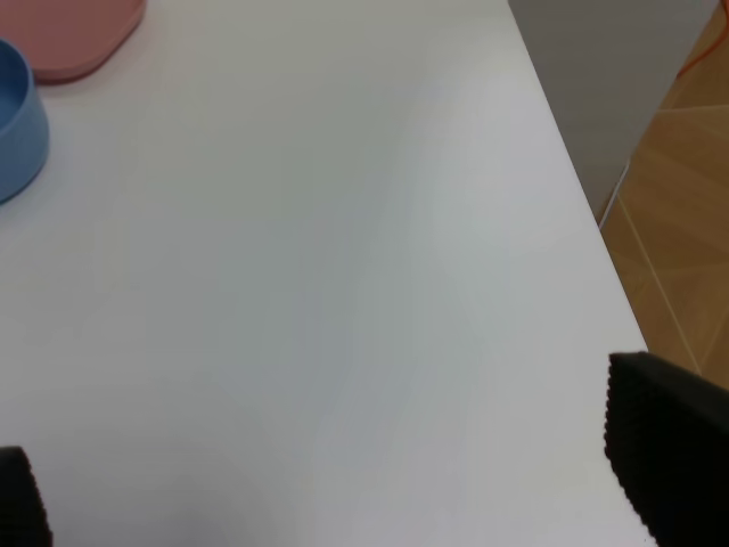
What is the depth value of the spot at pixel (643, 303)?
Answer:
1234 mm
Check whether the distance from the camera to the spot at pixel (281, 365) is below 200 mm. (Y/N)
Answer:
N
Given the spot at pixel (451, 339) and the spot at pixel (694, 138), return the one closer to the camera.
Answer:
the spot at pixel (451, 339)
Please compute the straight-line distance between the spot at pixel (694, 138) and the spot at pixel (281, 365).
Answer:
1346 mm
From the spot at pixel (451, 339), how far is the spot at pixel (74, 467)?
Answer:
192 mm
